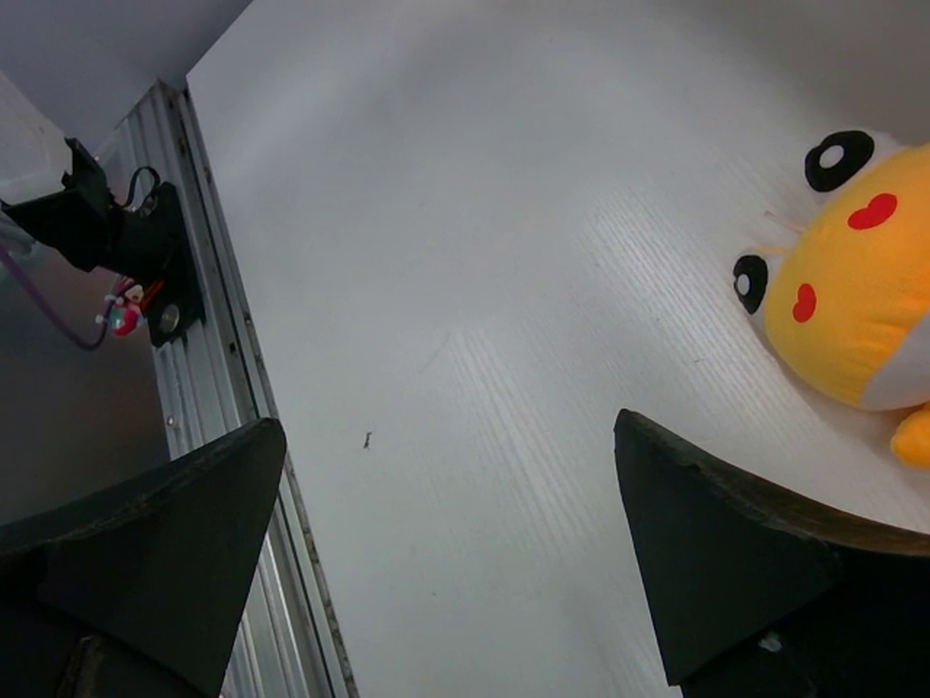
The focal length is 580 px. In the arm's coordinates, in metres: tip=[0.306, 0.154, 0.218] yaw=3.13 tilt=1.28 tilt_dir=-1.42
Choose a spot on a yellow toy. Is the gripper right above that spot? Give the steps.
Yellow toy: at (837, 304)
Going straight down, the gripper lands at: (631, 500)
Offset right in the image: about 0.104 m
Offset up in the image: about 0.057 m
Image right, in the arm's axes = (cos(yaw), sin(yaw)) = (cos(3.13), sin(3.13)) = (-1.000, 0.012)
Image up, in the arm's axes = (-sin(yaw), cos(yaw)) = (-0.012, -1.000)
Move = offset right * image right + offset up * image up = 0.104 * (-1.000, 0.012) + 0.057 * (-0.012, -1.000) = (-0.105, -0.056) m
Goal = tip + move = (0.306, 0.154) + (-0.105, -0.056) = (0.201, 0.098) m
Distance to move = sqrt((-0.105)^2 + (-0.056)^2) = 0.119 m
Lined up (within 0.02 m)? 0.119 >= 0.02, so no
